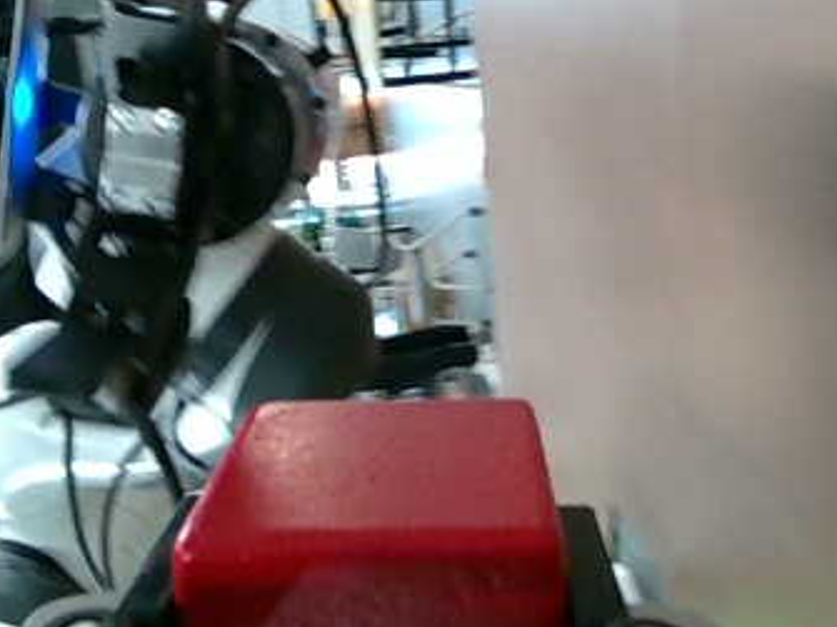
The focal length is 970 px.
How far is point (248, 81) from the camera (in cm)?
35.7
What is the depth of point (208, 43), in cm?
34.2
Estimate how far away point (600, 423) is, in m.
1.062
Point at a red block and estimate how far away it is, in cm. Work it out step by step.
Pixel: (368, 578)
Opposite edges: (178, 598), (563, 598)
Size in pixels = 563 − 178 = 385 px
Actual size ≈ 4.9 cm
Distance from the camera = focal length × actual size / size in pixels = 970 × 4.9 / 385 = 12.3 cm
